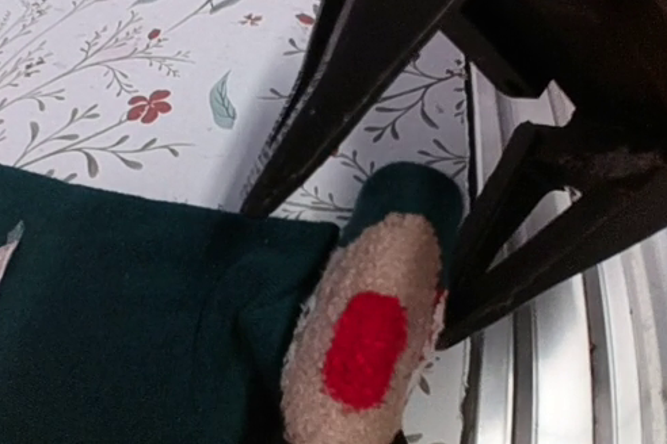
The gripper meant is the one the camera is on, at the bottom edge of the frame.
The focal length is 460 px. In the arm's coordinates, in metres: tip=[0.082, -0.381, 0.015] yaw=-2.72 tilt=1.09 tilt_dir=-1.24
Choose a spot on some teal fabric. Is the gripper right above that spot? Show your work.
Teal fabric: at (124, 386)
Spot straight below the gripper: (340, 427)
Offset right in the image: about -0.052 m
Offset up in the image: about 0.006 m
Image right, in the arm's axes = (cos(yaw), sin(yaw)) = (cos(-2.72), sin(-2.72)) = (-0.912, -0.409)
Image up, in the arm's axes = (-sin(yaw), cos(yaw)) = (0.409, -0.912)
Move = offset right * image right + offset up * image up = -0.052 * (-0.912, -0.409) + 0.006 * (0.409, -0.912) = (0.050, 0.016) m
New position = tip + move = (0.082, -0.381) + (0.050, 0.016) = (0.132, -0.365) m
Length of the move = sqrt(0.050^2 + 0.016^2) = 0.052 m
Lined up (within 0.02 m)? 0.052 >= 0.02, so no
